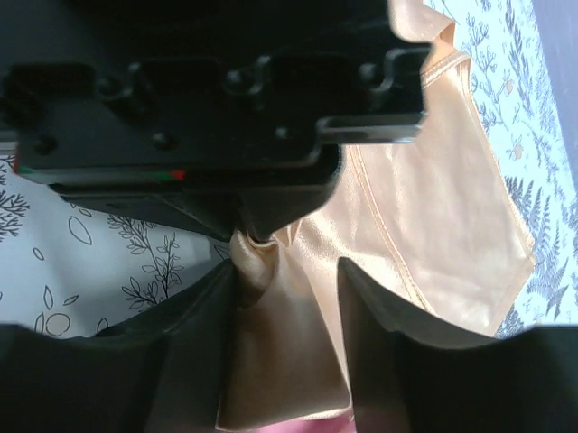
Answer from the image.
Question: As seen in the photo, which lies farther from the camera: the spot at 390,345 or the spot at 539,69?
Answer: My answer is the spot at 539,69.

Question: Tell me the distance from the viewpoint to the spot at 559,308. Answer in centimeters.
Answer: Estimated at 34 centimeters.

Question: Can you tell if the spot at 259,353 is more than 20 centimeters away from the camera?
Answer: No

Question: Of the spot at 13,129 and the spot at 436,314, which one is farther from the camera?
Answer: The farther one is the spot at 436,314.

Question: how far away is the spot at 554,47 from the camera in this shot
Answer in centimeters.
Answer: About 37 centimeters from the camera.

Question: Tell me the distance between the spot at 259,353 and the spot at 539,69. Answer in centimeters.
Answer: Close to 39 centimeters.

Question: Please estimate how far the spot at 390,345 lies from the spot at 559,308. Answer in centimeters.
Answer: 37 centimeters or so.

